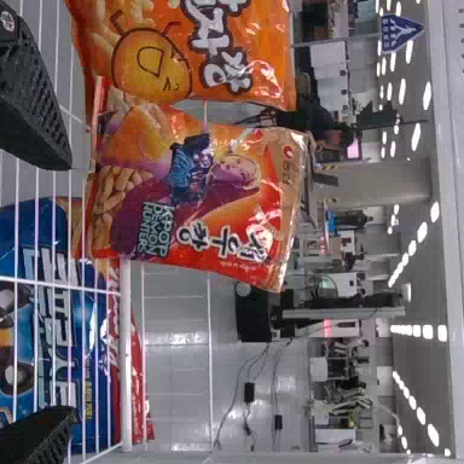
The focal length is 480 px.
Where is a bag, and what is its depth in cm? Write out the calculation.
Pixel: (163, 50)
Opposite edges: (80, 54), (290, 54)
Apparent size = 290 - 80 = 210 px
Real size ~ 21.1 cm
Depth = focal length * real size / apparent size = 480 * 21.1 / 210 = 48.2 cm
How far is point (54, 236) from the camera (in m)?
0.472
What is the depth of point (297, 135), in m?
0.496
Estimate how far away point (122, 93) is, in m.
0.447
